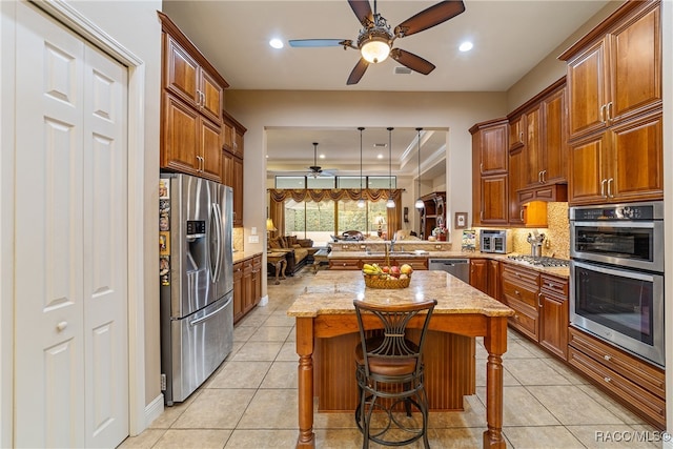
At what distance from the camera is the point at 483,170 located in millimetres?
4590

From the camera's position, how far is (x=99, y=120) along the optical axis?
5.73 ft

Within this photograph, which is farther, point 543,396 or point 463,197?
point 463,197

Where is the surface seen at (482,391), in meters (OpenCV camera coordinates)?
(1.22, 1.40, 2.47)

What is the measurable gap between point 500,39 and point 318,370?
410cm

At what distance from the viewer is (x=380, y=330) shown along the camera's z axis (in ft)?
7.04

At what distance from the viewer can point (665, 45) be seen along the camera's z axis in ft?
6.16

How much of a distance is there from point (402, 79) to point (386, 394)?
4244 mm

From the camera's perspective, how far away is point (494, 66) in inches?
162

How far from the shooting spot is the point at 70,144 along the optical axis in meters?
1.57

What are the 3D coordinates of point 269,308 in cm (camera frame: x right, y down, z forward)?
(-111, 140, 490)

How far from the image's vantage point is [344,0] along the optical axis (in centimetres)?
284

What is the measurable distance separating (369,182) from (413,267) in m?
6.75

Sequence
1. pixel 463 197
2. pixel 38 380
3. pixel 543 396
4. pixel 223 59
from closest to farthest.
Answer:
pixel 38 380, pixel 543 396, pixel 223 59, pixel 463 197

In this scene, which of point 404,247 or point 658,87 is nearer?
point 658,87

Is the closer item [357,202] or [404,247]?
[404,247]

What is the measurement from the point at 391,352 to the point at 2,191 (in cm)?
208

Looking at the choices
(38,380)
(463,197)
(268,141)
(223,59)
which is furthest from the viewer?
(268,141)

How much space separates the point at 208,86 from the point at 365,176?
8052 mm

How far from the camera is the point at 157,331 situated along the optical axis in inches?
86.5

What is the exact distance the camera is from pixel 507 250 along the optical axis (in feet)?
14.6

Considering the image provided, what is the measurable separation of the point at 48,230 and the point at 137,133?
83cm

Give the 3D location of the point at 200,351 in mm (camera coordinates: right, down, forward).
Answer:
(-1157, 1081, 2502)
